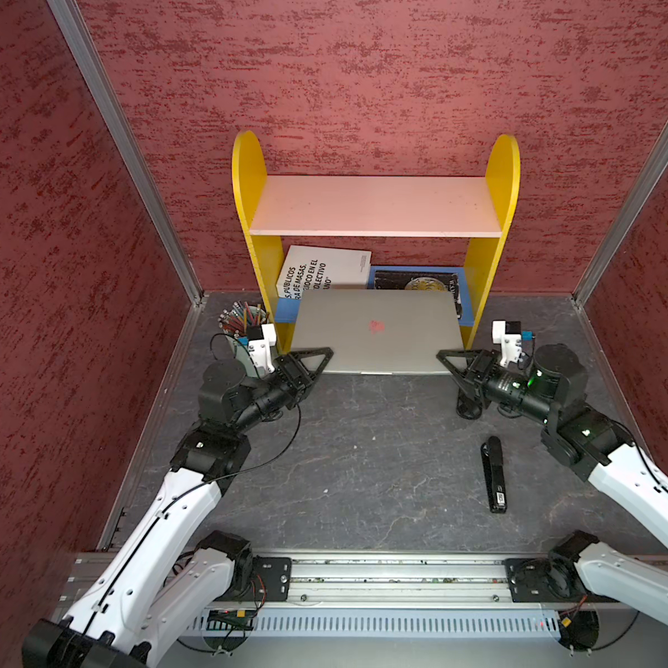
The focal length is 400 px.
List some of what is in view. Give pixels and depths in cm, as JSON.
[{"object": "black stapler", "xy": [497, 499], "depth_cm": 82.1}]
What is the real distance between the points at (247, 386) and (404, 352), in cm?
27.4
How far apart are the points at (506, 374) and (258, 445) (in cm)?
59.0
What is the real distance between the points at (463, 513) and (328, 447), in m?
0.323
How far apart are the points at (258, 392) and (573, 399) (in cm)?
44.3
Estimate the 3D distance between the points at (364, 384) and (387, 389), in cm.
5.8
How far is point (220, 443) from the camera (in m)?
0.553
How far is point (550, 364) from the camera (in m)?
0.535
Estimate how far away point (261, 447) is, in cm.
92.3
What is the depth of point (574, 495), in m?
0.865
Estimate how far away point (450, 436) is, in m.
0.951
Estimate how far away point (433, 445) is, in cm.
92.1
